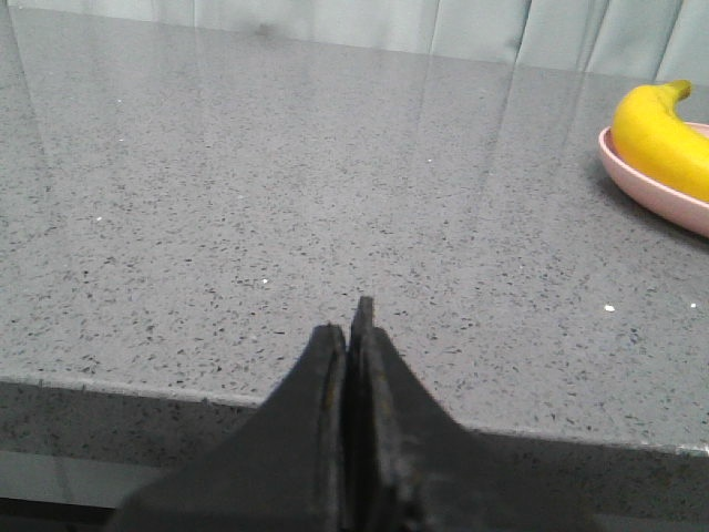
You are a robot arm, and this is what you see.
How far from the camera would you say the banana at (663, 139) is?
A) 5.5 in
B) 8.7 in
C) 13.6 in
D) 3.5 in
C

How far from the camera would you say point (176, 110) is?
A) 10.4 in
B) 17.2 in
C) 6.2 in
B

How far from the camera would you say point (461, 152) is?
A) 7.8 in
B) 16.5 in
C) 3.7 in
B

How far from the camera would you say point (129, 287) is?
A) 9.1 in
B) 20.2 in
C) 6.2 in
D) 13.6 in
A

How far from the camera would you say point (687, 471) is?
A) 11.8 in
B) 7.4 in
B

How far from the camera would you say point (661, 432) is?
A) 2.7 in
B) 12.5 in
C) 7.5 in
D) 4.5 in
C

